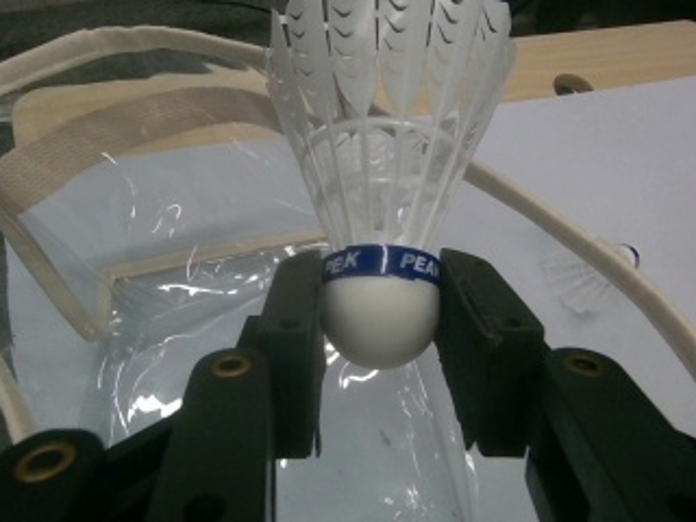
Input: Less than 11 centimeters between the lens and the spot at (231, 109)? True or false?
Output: False
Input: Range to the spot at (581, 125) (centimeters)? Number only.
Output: 47.2
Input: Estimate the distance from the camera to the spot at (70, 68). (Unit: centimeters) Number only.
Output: 20.5
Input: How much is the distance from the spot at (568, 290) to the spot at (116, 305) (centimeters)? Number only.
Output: 34.8
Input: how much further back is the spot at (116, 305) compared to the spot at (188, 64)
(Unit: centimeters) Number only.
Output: 8.7
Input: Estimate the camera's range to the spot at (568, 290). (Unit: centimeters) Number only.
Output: 39.1
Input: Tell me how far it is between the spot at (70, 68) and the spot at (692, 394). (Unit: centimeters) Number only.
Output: 46.8
